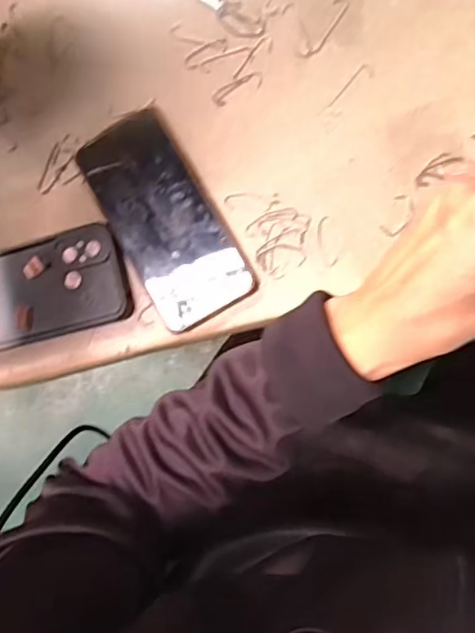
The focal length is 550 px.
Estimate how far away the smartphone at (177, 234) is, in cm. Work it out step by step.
Edges: (110, 126), (218, 313)
Actual size parallel to the image plane ~ 16.9 cm
Size in pixels = sqrt((218 - 110)**2 + (313 - 126)**2) = 216 px
Distance from the camera = focal length * actual size / size in pixels = 550 * 16.9 / 216 = 43.0 cm
